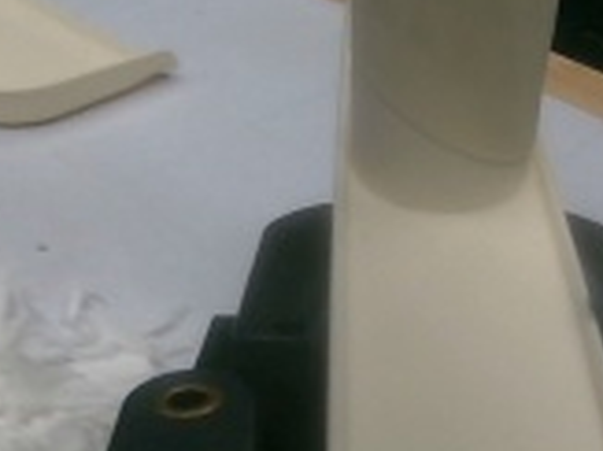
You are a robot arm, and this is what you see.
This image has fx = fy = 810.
Operator: Measured from the camera, is the brush @ (475, 419) farther than the surface at (186, 157)?
Robot: No
Operator: closer one? the surface at (61, 297) / the surface at (490, 316)
Robot: The surface at (490, 316)
Operator: How far is the brush @ (475, 419) to the surface at (49, 212) in mm?
Robot: Roughly 270 millimetres
Operator: What is the distance between the camera and the surface at (49, 212) in mm?
Robot: Roughly 318 millimetres
Operator: in the picture how much farther away the surface at (553, 146) is than the surface at (127, 282)
[mm]
Robot: Roughly 104 millimetres
